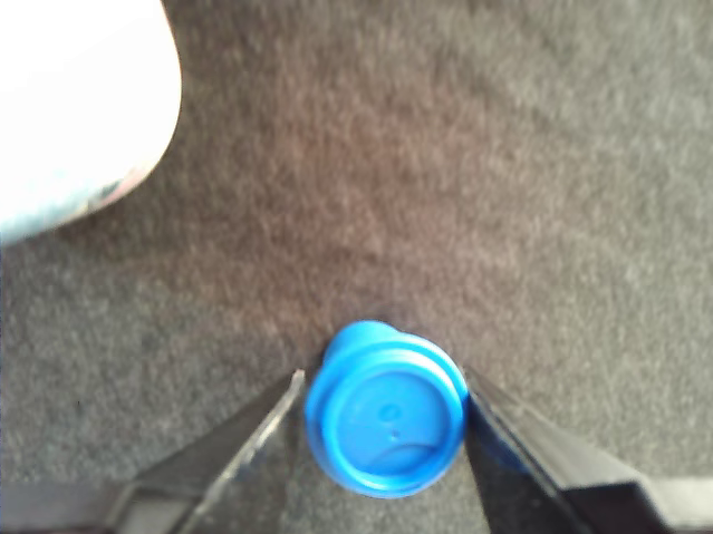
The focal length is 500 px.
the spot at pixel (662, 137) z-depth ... 0.153 metres
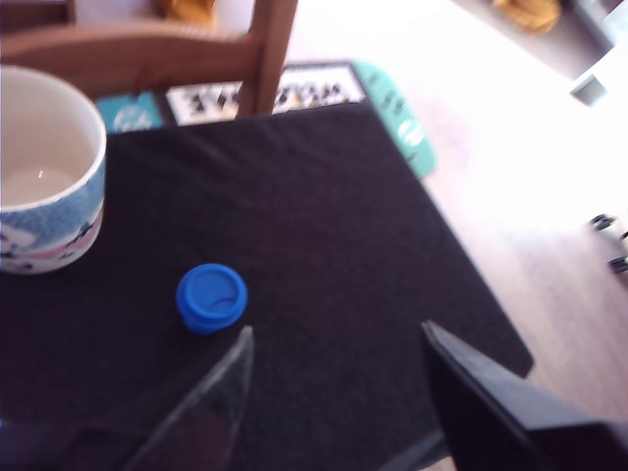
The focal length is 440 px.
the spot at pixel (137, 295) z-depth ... 0.262 metres
